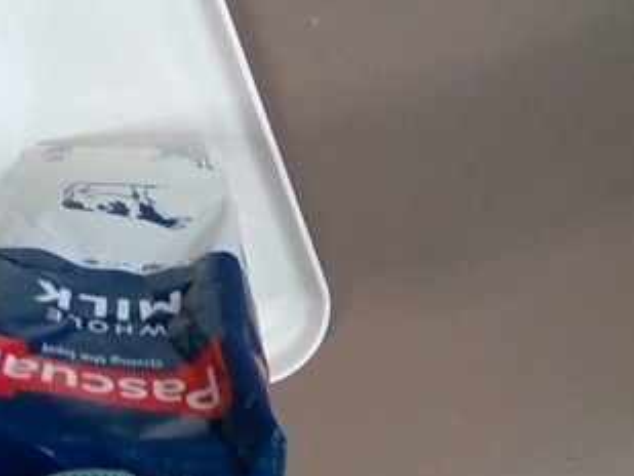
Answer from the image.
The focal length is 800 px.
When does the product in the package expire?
Can't tell from the photo.
Need depth of the milk located at [89, 386] from the camera. Measure in mm. Format: JSON
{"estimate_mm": 147}
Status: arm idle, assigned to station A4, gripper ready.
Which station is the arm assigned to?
Station A4
Are the camera and point [581, 304] less than 900 millimeters apart? Format: JSON
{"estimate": true}
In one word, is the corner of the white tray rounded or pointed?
Rounded
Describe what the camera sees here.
A blue and white package of Pascual whole milk appears upside down at the lower left, with a cow drawing on its white part. Behind it is a white tray with a raised rim and a rounded corner. The rest of the view is a plain brownish-grey surface.
